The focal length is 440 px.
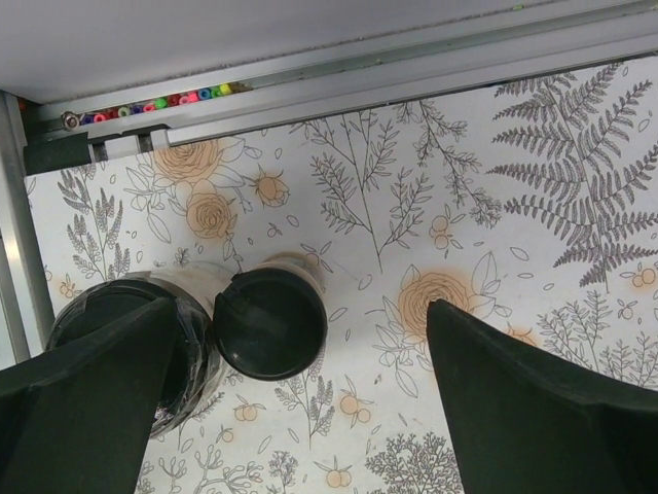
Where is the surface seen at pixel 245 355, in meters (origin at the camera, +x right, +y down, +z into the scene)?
(-0.030, 0.038, 0.154)

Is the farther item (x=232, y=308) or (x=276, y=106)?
(x=276, y=106)

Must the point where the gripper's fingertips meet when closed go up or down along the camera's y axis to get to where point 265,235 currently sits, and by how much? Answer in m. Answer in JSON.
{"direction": "up", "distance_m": 0.028}

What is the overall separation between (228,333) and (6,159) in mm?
204

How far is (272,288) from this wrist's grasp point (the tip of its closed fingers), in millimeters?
13

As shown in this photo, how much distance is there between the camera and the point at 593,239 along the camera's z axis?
0.853 ft

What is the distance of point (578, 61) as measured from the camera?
258mm

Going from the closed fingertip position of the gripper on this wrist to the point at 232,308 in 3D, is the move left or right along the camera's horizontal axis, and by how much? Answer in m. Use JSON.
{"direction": "left", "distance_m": 0.024}

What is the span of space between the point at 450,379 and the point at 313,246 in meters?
0.144

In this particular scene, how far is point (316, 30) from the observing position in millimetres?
261

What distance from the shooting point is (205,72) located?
0.294m

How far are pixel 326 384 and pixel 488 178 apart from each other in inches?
5.99

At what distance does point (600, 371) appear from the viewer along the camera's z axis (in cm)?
26.5

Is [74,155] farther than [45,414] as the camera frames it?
Yes

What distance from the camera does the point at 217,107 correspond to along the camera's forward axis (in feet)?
0.967

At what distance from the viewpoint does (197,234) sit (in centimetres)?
25.5

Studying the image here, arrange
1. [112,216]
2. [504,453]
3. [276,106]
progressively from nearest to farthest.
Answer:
[504,453] < [112,216] < [276,106]

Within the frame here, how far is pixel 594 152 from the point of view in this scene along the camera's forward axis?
0.842ft

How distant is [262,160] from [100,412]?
182mm

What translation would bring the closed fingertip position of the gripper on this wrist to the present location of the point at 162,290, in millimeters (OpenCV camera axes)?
(-53, -5, 15)

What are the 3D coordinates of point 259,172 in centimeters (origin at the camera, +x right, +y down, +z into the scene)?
(-4.0, -4.3, 25.3)

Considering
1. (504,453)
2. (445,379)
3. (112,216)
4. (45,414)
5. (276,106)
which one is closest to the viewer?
(45,414)

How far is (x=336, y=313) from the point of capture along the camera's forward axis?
260 mm

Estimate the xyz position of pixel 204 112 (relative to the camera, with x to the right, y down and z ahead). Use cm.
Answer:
(-8.5, -9.0, 29.5)

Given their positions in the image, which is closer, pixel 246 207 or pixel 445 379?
pixel 445 379

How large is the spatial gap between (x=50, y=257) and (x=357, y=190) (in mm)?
185

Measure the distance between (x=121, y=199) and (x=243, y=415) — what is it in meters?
0.147
